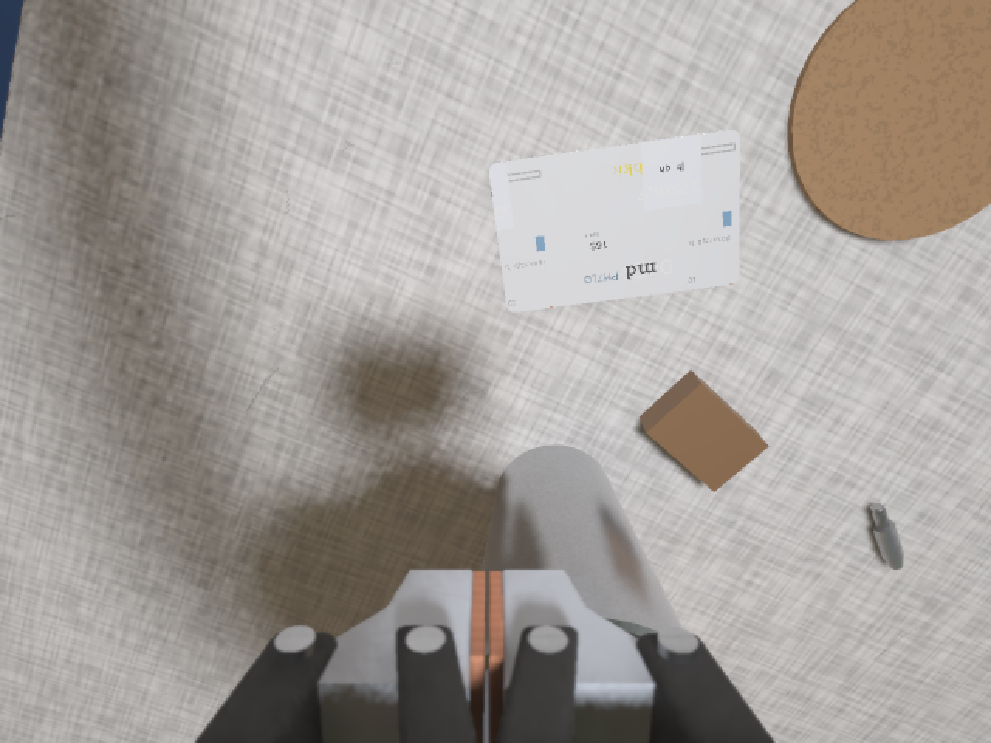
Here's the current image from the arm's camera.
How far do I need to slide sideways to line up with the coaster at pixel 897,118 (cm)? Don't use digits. fourteen centimetres to the right
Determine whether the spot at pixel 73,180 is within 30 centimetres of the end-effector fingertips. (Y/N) Y
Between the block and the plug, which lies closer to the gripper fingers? the block
